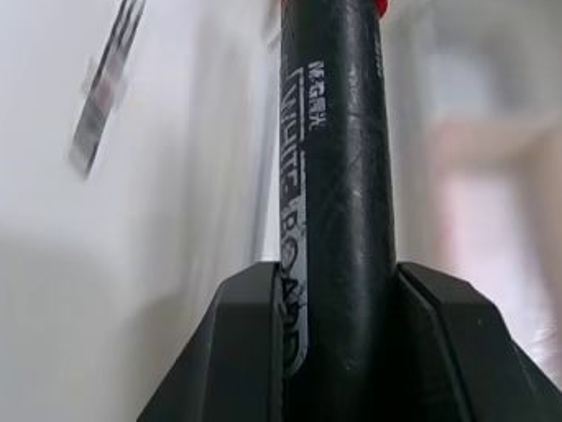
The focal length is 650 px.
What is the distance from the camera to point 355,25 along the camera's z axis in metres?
0.11

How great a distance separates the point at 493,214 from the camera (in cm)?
18.3

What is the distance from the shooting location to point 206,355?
2.70 inches

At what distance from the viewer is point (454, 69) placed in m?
0.21

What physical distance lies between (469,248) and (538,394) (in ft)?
0.38

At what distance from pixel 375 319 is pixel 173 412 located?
0.03 metres

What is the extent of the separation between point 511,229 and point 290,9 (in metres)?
0.10

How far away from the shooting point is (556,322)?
0.17 metres

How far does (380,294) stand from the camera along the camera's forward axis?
0.09 m

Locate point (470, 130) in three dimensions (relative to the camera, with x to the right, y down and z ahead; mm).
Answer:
(58, -25, 198)

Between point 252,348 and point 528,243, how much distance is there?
0.13 metres

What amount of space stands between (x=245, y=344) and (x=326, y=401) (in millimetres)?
16

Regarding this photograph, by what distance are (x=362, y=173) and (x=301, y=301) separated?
2.2 centimetres

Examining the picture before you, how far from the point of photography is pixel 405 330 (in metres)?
0.08

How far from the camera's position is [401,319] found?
8.3 cm

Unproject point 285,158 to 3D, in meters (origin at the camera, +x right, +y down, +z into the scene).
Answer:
(0.001, -0.008, 0.101)

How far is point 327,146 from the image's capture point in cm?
9.7

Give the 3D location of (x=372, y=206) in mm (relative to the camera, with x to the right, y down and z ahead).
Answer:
(13, -1, 93)
